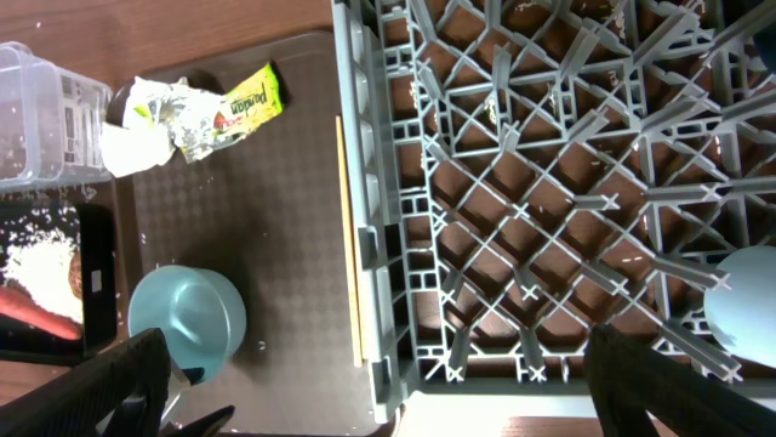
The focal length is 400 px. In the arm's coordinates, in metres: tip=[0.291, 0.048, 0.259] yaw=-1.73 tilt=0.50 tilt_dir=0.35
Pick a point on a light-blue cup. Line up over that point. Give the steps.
Light-blue cup: pixel (187, 301)
Where the gripper would land: (462, 256)
Gap right in the picture: about -0.286 m
Gap up in the picture: about -0.057 m
Picture right, in the arm's axes = (cos(yaw), sin(yaw)) = (cos(-1.73), sin(-1.73)) = (-0.159, -0.987)
Picture up, in the arm's axes = (-sin(yaw), cos(yaw)) = (0.987, -0.159)
Move = gap right * picture right + gap up * picture up = -0.286 * (-0.159, -0.987) + (-0.057) * (0.987, -0.159) = (-0.011, 0.291) m
Target = tip + move = (0.291, 0.048) + (-0.011, 0.291) = (0.280, 0.339) m
Length of the move = sqrt((-0.011)^2 + 0.291^2) = 0.291 m
Already lined up (within 0.02 m)? 0.291 >= 0.02, so no
